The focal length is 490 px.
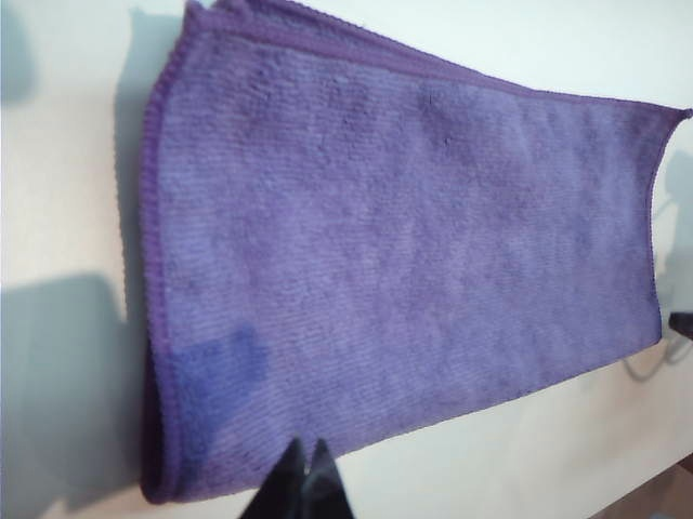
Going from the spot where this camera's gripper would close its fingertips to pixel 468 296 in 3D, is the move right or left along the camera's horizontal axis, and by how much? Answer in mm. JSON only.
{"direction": "right", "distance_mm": 57}

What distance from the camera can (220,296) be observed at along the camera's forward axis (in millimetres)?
137

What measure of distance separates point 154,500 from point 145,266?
0.228ft

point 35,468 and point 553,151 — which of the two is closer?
point 35,468

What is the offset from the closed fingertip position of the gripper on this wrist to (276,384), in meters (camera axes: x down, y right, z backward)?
(0.000, -0.015, -0.054)

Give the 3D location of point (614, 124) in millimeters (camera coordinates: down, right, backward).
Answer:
(-75, 142, -271)

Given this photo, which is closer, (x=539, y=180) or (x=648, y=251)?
(x=539, y=180)

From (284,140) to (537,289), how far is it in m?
0.157

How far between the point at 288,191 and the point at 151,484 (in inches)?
3.69

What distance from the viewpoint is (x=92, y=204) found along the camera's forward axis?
0.418ft

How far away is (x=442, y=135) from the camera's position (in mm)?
186

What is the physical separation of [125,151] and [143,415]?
0.245ft

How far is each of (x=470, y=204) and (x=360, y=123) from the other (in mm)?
67

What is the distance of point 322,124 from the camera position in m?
0.151

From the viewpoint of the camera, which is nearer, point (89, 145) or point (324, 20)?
point (89, 145)

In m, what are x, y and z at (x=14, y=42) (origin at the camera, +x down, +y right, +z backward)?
(-0.050, -0.079, -0.113)

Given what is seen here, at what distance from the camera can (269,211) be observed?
14.4cm

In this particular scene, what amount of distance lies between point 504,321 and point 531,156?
3.03 inches

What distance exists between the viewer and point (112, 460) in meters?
0.139

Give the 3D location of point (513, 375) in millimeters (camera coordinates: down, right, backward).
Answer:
(55, 75, -233)

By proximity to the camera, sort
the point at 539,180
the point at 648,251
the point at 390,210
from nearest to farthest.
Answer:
the point at 390,210
the point at 539,180
the point at 648,251

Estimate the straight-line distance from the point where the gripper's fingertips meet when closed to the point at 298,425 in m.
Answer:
0.060

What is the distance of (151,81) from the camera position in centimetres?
13.2

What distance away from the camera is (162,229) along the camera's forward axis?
0.125 meters

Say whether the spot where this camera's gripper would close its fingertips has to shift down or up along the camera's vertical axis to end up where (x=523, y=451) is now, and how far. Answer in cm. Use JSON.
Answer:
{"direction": "down", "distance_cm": 6.8}

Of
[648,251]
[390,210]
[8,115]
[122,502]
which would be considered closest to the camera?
[8,115]

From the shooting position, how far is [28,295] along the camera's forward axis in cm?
12.2
